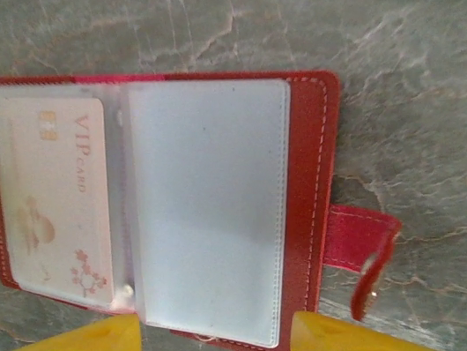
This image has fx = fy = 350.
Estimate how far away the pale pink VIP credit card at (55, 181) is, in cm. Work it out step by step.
Real size ≈ 9.2 cm
Edges: (43, 98), (74, 303)
Size in the image = sqrt((74 - 43)^2 + (303 - 98)^2) = 207 px
Distance = focal length * real size / size in the image = 350 * 9.2 / 207 = 15.6 cm
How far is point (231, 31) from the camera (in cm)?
11.3
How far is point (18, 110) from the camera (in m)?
0.146
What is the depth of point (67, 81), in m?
0.141
